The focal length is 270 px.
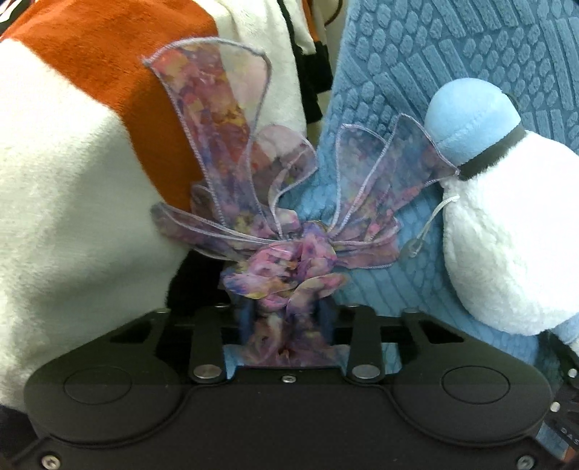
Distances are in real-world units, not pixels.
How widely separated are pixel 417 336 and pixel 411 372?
0.02 metres

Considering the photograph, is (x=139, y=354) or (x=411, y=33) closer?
(x=139, y=354)

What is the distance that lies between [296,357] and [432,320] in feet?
0.22

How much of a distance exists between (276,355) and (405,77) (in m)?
0.16

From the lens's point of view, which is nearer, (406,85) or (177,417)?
(177,417)

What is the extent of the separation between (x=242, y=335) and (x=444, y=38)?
0.18 metres

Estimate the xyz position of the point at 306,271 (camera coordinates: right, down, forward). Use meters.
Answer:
(0.007, 0.015, 0.126)

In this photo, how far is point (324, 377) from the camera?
6.3 centimetres

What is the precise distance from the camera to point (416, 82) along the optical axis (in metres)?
0.12

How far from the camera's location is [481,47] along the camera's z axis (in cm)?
9.0

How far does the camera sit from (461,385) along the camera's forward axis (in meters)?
0.05

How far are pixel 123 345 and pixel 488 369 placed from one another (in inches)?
4.14

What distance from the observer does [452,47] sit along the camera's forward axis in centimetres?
9.8

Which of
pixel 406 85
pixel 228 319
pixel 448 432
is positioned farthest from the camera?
pixel 406 85

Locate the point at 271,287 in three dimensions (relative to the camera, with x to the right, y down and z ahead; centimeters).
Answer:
(-0.8, 2.2, 12.1)

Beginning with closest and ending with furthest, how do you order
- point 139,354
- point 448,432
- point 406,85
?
1. point 448,432
2. point 139,354
3. point 406,85

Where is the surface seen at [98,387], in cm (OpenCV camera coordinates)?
(-4.7, 3.7, 4.6)

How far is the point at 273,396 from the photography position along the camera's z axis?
5.4 cm

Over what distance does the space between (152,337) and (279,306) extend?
2.35 inches

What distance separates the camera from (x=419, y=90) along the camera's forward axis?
0.12 meters

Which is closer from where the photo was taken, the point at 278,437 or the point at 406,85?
the point at 278,437

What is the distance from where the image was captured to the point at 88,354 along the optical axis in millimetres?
57

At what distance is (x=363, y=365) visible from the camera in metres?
0.07
